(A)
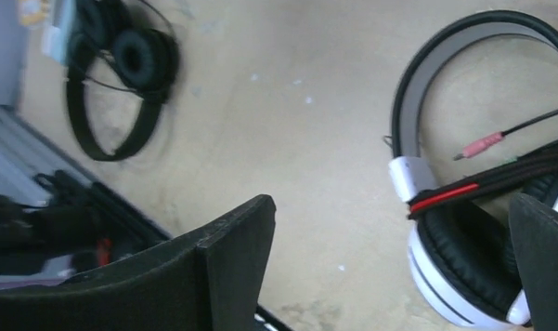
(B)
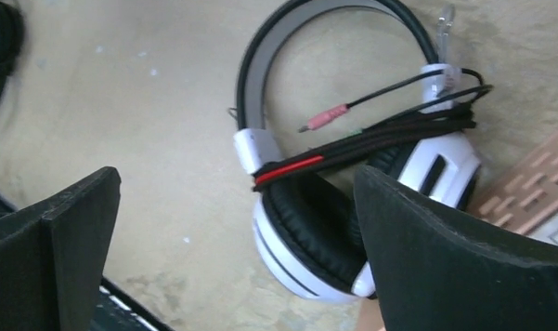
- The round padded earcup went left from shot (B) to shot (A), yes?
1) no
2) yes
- 1) no
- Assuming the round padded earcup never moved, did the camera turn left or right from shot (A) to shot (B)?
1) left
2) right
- 2) right
